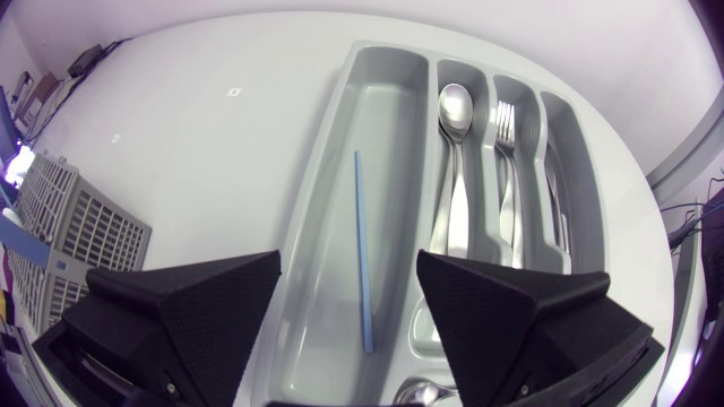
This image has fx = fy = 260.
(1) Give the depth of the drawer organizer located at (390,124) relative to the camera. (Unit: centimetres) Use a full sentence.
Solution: The depth of the drawer organizer located at (390,124) is 26.5 cm.
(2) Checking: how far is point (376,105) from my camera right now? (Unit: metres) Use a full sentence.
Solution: Along the camera's viewing axis, point (376,105) is 0.279 m out.
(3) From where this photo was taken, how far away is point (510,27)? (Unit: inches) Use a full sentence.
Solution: The z-distance from the camera to point (510,27) is 13.5 in.
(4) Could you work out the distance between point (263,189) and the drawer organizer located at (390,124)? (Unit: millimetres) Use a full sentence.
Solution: The real-world distance between point (263,189) and the drawer organizer located at (390,124) is approximately 146 mm.
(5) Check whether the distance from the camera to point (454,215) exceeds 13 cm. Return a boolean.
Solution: true
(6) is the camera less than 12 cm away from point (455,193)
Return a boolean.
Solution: false
